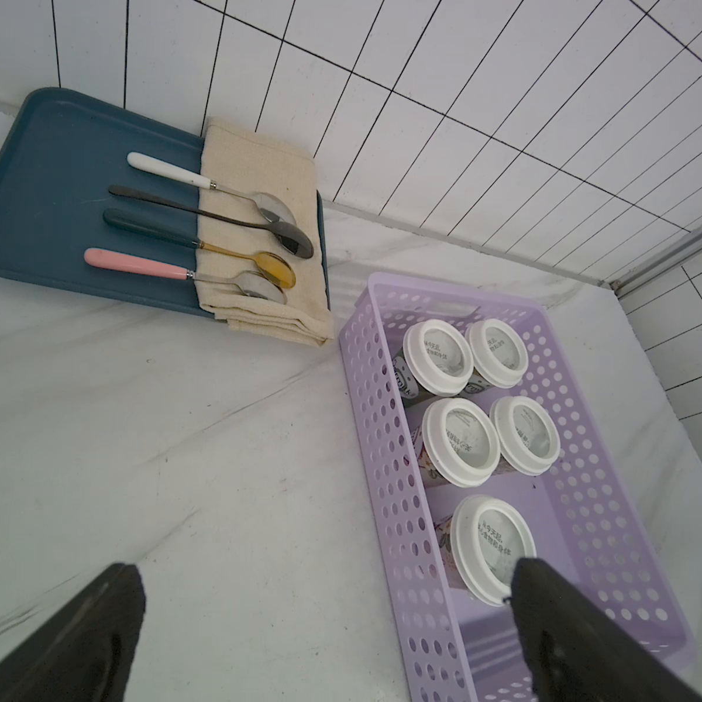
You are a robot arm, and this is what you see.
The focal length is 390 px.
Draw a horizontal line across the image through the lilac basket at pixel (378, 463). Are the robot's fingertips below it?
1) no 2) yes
2)
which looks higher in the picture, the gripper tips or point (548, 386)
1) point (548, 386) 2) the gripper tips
1)
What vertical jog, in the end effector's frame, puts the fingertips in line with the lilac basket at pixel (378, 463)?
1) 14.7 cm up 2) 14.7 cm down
2)
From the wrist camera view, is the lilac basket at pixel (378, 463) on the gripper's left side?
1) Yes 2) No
2)
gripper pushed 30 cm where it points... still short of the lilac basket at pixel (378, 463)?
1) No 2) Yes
1)
